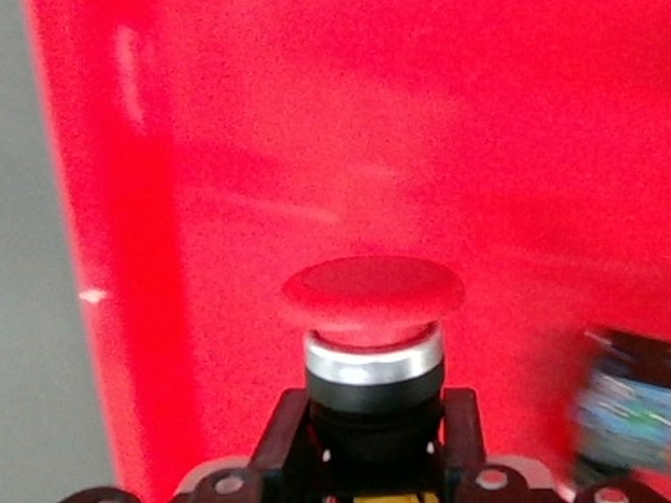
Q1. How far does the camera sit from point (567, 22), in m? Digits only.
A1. 0.20

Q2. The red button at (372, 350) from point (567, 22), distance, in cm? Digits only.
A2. 12

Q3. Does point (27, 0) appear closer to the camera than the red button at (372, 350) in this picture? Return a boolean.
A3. false

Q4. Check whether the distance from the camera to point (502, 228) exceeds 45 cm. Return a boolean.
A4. false

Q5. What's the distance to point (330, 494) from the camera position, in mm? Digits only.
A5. 147

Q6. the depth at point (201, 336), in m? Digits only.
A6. 0.30

